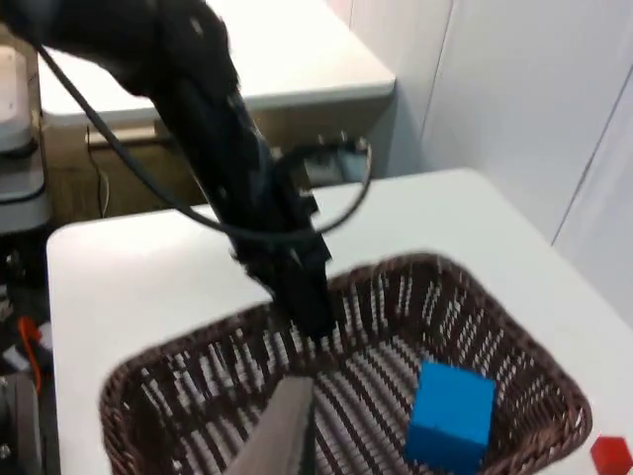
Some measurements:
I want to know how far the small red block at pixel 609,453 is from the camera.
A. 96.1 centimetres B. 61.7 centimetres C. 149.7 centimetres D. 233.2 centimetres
B. 61.7 centimetres
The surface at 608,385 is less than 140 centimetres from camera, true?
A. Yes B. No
A. Yes
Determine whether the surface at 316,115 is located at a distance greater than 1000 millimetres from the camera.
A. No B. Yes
B. Yes
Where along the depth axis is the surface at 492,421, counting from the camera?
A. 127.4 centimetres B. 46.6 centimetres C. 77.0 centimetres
B. 46.6 centimetres
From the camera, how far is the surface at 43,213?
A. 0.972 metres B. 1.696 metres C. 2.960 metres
B. 1.696 metres
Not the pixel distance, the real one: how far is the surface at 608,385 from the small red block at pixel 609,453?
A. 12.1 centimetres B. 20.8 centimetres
A. 12.1 centimetres
